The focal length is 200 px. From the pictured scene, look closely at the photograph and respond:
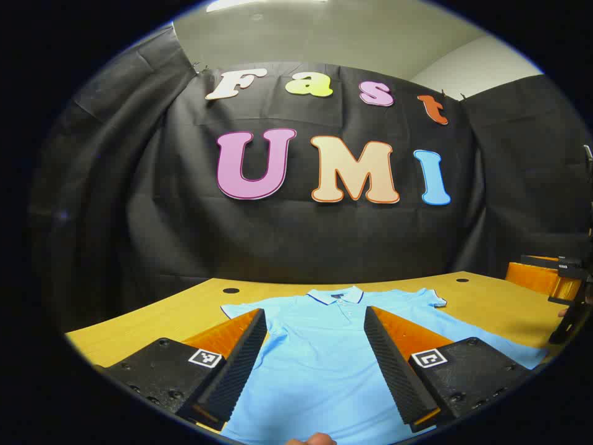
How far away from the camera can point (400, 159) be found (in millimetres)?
666

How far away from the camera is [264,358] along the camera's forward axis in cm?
22.3

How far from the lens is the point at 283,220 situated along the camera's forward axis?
2.241 ft

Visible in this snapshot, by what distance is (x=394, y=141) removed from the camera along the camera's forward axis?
0.672m

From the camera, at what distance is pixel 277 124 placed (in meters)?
0.703

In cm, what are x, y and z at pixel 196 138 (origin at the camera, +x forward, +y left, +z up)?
(71.5, 45.0, 41.3)

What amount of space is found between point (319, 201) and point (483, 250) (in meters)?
0.821

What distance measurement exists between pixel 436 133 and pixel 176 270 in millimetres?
1320

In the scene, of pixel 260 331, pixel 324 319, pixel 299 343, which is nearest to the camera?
pixel 260 331

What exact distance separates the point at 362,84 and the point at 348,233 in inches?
32.33

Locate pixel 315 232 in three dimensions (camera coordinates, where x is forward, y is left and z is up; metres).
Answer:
(0.675, -0.064, -0.037)

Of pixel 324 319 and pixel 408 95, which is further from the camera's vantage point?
pixel 408 95

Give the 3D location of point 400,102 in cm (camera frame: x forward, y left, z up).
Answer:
(67.8, -47.0, 65.7)

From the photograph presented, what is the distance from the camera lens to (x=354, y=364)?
195mm

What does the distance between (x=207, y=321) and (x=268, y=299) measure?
20.3 centimetres

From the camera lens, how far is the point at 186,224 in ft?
2.266

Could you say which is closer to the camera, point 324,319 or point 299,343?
point 299,343

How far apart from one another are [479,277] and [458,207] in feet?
1.164

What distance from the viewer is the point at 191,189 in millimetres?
699

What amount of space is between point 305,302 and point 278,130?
2.245 feet

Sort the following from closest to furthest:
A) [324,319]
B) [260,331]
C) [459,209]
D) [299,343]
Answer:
1. [260,331]
2. [299,343]
3. [324,319]
4. [459,209]

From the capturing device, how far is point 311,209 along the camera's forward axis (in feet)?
2.225

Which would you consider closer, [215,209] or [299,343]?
[299,343]
